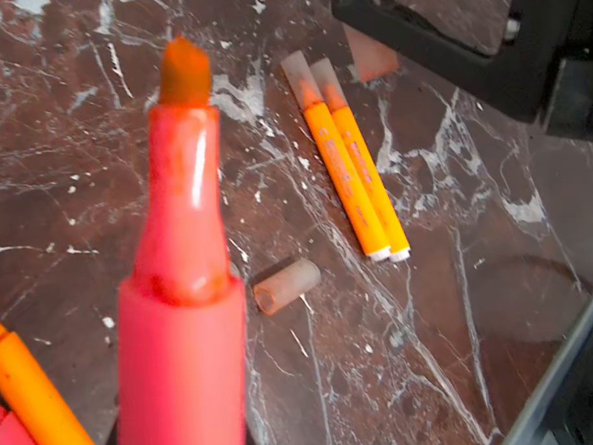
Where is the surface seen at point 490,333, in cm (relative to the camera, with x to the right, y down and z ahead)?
(12.6, 6.9, 36.0)

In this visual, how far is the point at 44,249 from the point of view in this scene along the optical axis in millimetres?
174

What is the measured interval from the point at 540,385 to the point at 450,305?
0.093 metres

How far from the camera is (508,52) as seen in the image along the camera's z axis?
0.495 feet

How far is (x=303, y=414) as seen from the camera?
243mm

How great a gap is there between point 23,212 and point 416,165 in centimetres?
28.3

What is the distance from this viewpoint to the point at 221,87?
262 mm

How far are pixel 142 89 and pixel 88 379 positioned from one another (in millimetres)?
139

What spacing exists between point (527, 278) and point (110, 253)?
340mm

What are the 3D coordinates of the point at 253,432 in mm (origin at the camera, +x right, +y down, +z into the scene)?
(-9, 35, 85)

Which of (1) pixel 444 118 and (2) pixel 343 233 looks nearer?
(2) pixel 343 233

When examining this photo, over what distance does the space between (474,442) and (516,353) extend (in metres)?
0.081

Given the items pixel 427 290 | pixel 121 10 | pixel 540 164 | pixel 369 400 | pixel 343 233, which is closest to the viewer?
pixel 121 10

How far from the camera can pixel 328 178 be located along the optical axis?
301 millimetres

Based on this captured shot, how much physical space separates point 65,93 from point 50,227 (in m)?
0.065

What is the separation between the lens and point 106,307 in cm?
18.8

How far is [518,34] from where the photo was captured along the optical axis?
148 millimetres

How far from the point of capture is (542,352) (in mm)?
394

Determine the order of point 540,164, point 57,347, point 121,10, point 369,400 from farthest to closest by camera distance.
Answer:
point 540,164 → point 369,400 → point 121,10 → point 57,347

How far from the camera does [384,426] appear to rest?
0.275 m

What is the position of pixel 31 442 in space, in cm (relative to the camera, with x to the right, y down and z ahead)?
(-9.5, 7.5, 14.9)

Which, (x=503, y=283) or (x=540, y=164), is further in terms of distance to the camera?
(x=540, y=164)

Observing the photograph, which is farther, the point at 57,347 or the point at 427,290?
the point at 427,290
